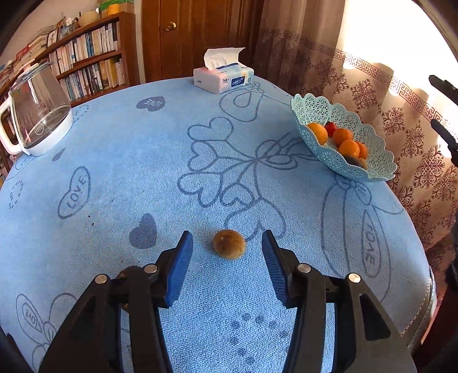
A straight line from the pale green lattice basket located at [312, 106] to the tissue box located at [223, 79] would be one hundred ninety-five millimetres long.
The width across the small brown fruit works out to twenty-seven millimetres.
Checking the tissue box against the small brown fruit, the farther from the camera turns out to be the tissue box.
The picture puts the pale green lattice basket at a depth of two hundred ninety millimetres.
